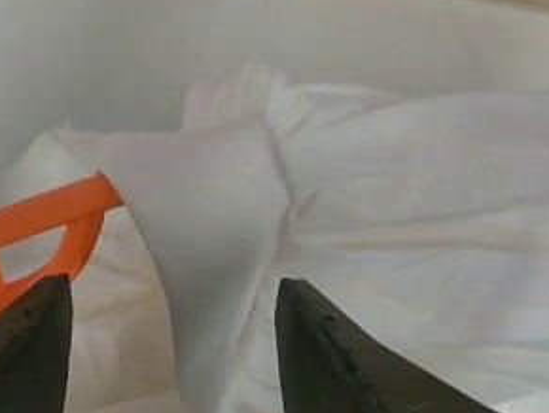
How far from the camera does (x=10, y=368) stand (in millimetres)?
100

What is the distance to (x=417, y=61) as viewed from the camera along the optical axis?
430 mm

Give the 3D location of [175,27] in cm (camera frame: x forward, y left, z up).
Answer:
(44.3, 5.8, 10.6)

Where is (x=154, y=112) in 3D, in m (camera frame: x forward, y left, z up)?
(0.434, 0.069, 0.056)

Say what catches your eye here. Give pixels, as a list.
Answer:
- skirt (392, 228)

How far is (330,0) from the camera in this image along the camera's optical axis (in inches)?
16.87

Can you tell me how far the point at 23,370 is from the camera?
0.354ft

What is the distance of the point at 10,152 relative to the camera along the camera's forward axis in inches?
16.93

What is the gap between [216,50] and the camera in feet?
1.448

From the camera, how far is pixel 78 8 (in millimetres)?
448

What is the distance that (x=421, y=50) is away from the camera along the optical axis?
0.427 meters
